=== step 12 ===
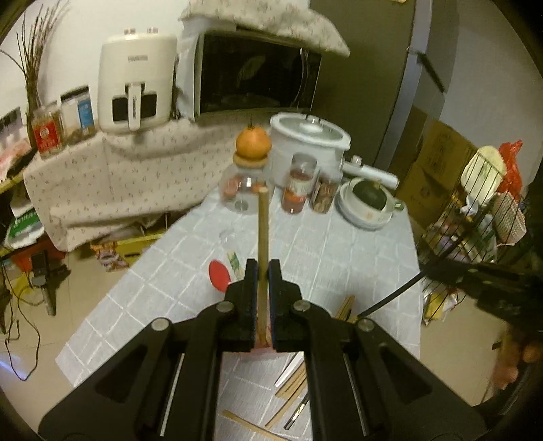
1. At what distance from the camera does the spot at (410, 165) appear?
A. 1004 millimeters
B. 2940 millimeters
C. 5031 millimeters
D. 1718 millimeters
A
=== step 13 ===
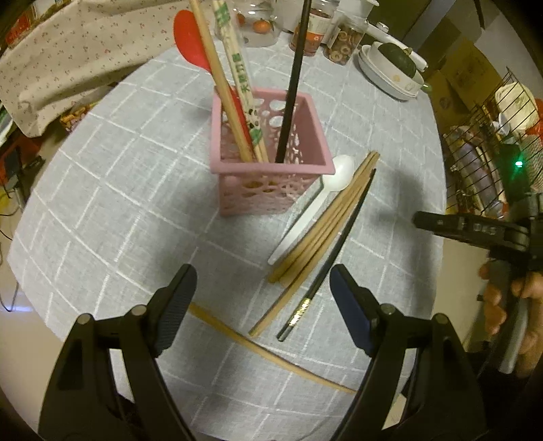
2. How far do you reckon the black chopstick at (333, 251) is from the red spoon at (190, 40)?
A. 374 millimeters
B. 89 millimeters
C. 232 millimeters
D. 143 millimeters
C
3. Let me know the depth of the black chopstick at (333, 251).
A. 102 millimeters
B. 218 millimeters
B
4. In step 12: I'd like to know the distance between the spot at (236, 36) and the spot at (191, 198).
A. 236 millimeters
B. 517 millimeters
B
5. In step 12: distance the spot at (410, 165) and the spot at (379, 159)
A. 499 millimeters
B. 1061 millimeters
A
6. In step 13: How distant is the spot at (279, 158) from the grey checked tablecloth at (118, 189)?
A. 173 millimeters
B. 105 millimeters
A
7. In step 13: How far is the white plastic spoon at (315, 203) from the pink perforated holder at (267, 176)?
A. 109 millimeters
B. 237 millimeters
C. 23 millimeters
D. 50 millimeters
A
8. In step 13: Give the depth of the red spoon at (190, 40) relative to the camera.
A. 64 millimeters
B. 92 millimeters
B
